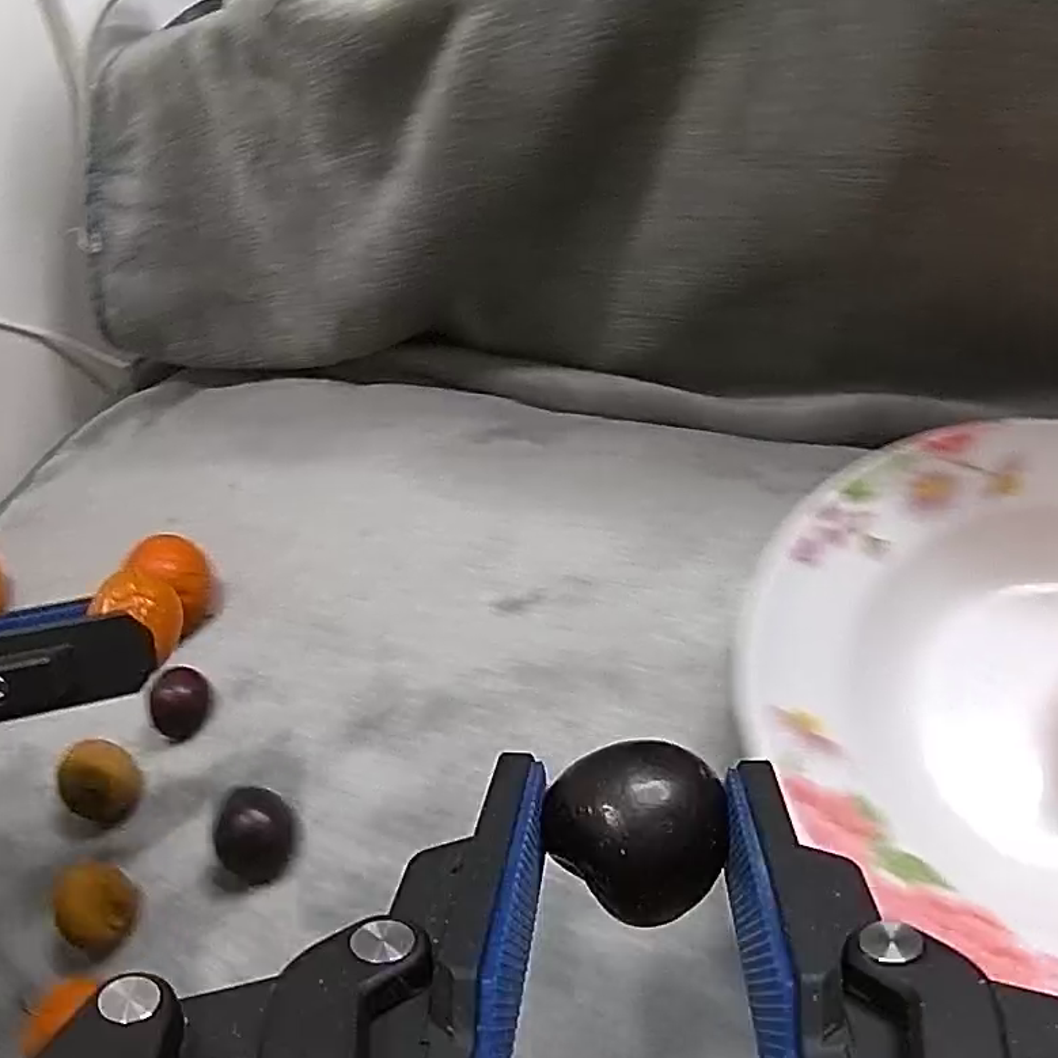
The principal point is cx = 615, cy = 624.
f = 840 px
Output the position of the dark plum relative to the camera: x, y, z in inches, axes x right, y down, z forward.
(0.1, 1.4, 4.4)
